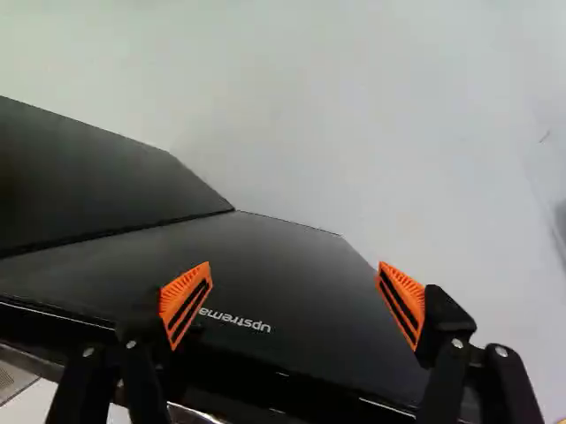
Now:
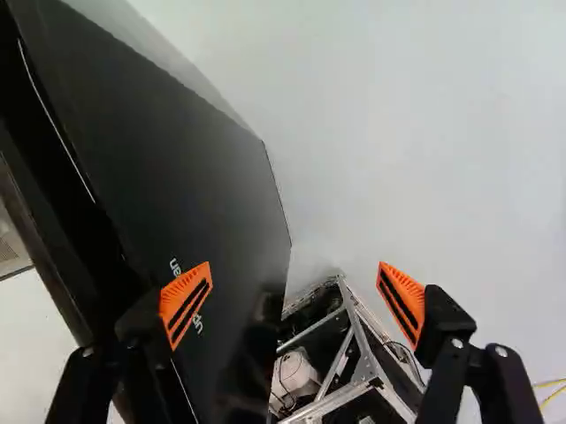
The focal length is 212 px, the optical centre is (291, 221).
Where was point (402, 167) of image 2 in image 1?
[376, 217]
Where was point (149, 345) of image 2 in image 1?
on the gripper
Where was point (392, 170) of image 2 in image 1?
[366, 221]
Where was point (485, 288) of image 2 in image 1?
[488, 323]
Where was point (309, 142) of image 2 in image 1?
[285, 207]
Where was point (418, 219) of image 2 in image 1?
[402, 264]
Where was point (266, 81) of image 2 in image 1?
[238, 160]
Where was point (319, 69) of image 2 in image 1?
[284, 144]
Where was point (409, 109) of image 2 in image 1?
[371, 166]
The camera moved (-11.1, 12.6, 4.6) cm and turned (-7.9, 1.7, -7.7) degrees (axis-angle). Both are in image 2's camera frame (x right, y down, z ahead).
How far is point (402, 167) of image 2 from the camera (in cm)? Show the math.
Match in image 1: (376, 217)
Lens distortion: small
Without the rotation = (376, 217) rotated by (7.9, -1.7, 7.7) degrees = (371, 199)
Disparity in y = 199 − 167 = 32 px
Pixels from centre = 199 − 221 = -22 px
Depth = (focal length × move down − pixels from centre × move ahead) / disparity = (212 × 12.6 − (-22) × 4.6) / 32 = (2671.2 − (-101.2)) / 32 = 2772.4 / 32 = 86.6 cm
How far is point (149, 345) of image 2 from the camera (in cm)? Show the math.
Match in image 1: it moves with the camera, so can't triangulate
Depth by eye ≈ 10.9 cm
